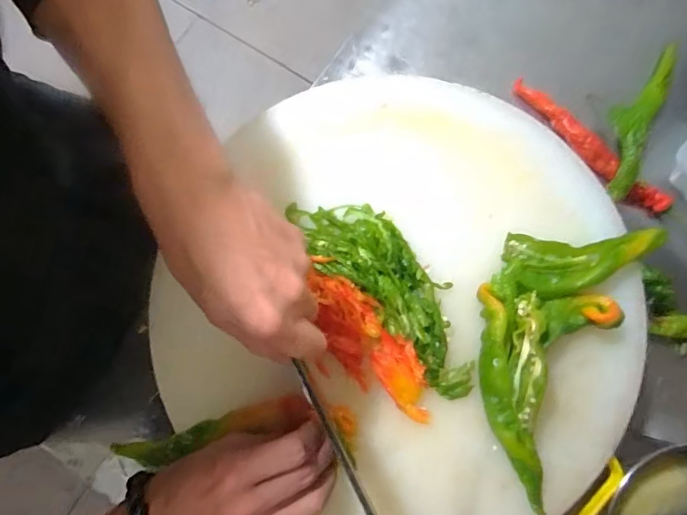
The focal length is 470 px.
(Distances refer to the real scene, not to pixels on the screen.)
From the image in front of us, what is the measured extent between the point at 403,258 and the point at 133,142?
0.225 metres

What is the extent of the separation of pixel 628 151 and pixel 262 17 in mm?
1323

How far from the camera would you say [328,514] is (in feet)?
1.230

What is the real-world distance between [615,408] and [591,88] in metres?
0.380

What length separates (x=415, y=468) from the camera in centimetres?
37.9

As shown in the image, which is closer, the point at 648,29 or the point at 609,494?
the point at 609,494

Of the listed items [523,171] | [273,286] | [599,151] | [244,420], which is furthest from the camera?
[599,151]

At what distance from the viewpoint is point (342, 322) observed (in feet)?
1.266

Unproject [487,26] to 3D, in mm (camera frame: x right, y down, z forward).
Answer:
(173, -277, 565)

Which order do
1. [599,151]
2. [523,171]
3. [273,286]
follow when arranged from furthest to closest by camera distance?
[599,151], [523,171], [273,286]

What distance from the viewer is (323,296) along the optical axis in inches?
15.39

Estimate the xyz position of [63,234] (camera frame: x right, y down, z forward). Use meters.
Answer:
(-0.231, -0.019, 0.393)

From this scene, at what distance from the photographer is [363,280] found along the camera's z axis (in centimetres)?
39.4

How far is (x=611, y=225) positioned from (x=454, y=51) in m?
0.286

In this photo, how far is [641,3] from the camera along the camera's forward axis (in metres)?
0.595

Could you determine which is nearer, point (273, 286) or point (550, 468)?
point (273, 286)

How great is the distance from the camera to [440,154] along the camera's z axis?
441mm

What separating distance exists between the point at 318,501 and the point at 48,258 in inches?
11.40

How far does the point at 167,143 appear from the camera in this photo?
0.266 meters

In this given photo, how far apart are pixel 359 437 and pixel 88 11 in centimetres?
33.7

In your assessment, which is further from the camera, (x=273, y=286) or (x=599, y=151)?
(x=599, y=151)

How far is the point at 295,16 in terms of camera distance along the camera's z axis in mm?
1516

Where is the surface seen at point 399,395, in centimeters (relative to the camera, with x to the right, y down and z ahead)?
(4.6, 11.2, 38.4)
